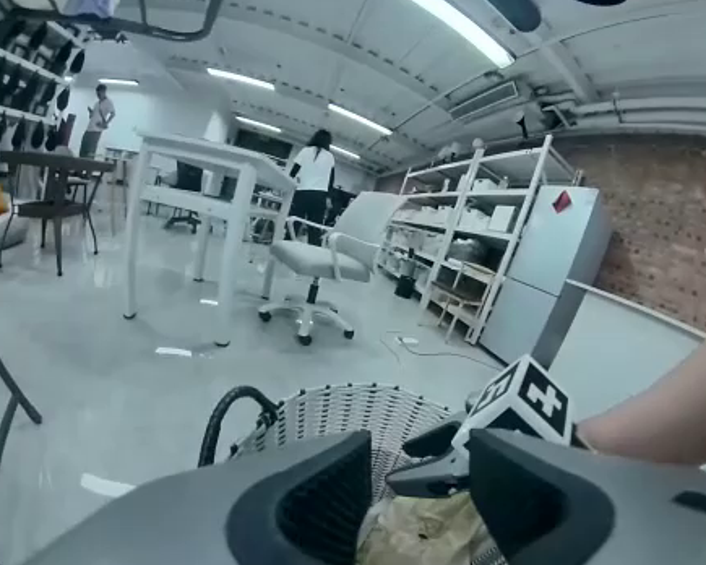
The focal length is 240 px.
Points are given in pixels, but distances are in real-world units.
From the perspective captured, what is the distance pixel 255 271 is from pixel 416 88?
3.212 metres

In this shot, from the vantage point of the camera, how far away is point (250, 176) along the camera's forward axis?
912 millimetres

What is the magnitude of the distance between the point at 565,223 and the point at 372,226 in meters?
1.427

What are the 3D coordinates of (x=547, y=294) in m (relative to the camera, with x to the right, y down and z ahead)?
(1.384, 0.061, 1.393)

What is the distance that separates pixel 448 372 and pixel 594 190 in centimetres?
168.1

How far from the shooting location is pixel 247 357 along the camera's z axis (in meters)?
1.037

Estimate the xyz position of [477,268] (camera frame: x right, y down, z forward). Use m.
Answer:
(1.154, -0.150, 2.085)

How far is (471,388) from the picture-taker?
1.212 m

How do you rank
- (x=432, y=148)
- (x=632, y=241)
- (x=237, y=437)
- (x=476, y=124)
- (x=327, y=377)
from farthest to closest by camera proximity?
(x=432, y=148) → (x=476, y=124) → (x=632, y=241) → (x=327, y=377) → (x=237, y=437)

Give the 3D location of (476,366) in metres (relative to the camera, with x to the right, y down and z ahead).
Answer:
(0.870, 0.606, 1.535)

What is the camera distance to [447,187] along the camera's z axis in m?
3.037

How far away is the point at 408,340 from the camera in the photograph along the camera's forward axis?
165.8 cm

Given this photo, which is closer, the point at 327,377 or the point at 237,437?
the point at 237,437

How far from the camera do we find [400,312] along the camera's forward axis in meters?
2.359

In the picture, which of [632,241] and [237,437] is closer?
[237,437]

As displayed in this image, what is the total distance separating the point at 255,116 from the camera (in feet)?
18.181

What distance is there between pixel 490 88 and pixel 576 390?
136.23 inches

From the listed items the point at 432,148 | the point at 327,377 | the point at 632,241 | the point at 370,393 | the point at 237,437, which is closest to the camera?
the point at 370,393

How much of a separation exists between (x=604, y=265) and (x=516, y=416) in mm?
2389

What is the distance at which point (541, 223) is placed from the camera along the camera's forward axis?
1559 millimetres

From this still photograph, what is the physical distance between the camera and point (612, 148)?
140.3 cm

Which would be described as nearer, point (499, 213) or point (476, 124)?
point (499, 213)

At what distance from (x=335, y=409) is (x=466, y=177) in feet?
9.772
